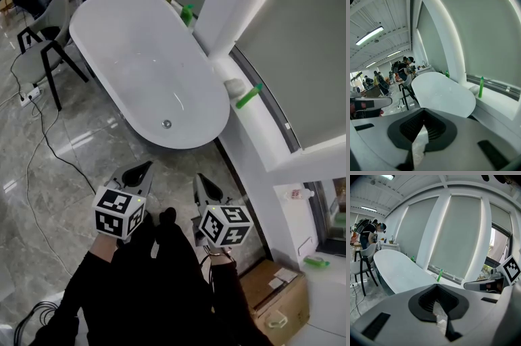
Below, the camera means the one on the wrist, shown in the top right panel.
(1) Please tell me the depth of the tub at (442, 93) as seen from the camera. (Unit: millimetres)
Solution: Approximately 1224 millimetres.
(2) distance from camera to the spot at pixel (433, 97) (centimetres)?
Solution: Depth: 128.0 centimetres.
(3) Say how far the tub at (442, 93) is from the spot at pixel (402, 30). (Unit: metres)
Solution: Looks like 2.899 metres.
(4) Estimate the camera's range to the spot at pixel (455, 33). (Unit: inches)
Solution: 24.1 inches from the camera.
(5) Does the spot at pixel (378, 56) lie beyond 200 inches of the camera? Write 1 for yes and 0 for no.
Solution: 0
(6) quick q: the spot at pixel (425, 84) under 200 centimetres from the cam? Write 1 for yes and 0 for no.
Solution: 1
